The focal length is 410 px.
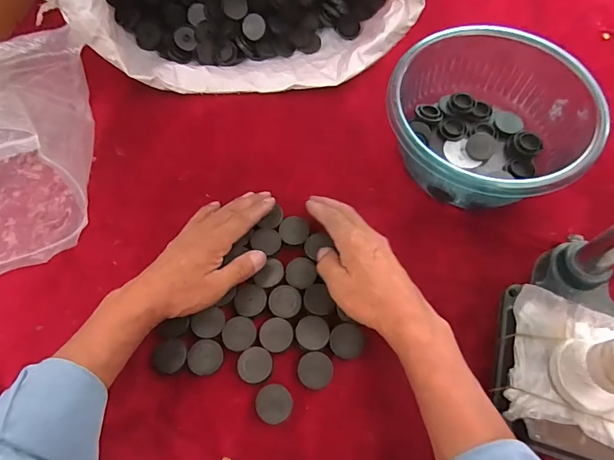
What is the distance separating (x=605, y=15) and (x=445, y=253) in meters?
0.487

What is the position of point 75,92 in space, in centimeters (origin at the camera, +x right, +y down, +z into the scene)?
(-30.4, -18.2, 53.2)

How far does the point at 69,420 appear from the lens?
30.1cm

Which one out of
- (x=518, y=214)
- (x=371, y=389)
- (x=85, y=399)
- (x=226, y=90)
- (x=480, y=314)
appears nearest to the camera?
(x=85, y=399)

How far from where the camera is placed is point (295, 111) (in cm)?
53.3

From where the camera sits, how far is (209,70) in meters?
0.548

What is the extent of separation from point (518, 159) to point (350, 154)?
200 millimetres

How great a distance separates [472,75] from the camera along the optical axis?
1.694 ft

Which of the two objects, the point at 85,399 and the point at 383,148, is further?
the point at 383,148

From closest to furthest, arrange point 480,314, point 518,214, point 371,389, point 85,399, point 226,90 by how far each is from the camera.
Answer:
1. point 85,399
2. point 371,389
3. point 480,314
4. point 518,214
5. point 226,90

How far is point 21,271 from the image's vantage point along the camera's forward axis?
44.4 cm

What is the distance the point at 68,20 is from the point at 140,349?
0.396 m

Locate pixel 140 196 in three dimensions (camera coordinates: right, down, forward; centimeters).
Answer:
(-19.9, -4.0, 48.4)

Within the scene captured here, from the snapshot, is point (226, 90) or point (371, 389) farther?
point (226, 90)

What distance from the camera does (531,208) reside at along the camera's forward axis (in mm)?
482

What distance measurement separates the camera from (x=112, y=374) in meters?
0.341

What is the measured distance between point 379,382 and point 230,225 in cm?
20.6

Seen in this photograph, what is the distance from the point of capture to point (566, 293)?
407 mm

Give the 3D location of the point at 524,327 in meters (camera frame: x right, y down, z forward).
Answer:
(0.198, 0.089, 0.382)

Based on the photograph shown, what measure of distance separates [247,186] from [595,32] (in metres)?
0.552

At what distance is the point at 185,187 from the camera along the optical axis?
49.0cm

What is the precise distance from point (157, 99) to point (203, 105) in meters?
0.061
